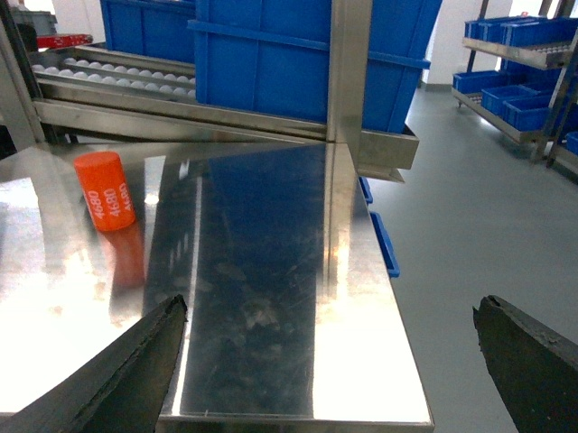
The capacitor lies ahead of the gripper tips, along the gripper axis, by 287 millimetres.
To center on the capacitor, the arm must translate left.
